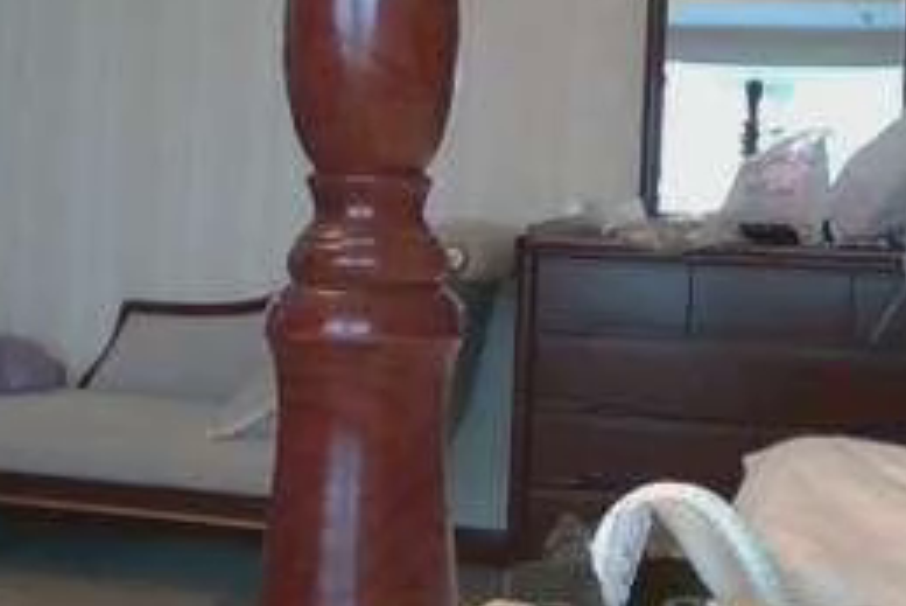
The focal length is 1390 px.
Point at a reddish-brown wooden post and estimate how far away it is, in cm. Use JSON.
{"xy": [362, 327], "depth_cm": 59.5}
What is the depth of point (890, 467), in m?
1.509
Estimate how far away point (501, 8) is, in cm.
363.7
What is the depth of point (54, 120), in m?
3.870
